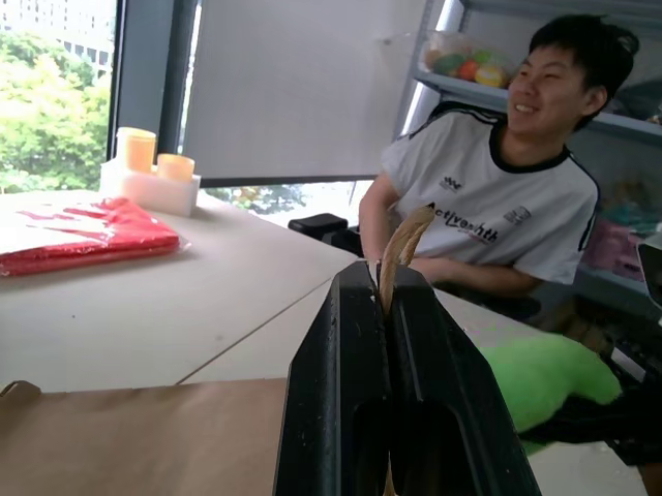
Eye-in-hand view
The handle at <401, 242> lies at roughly 0.08 meters from the camera.
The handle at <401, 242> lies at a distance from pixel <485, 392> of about 0.03 meters.
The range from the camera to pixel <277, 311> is 0.48 meters.
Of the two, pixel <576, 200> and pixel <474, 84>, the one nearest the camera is pixel <576, 200>.
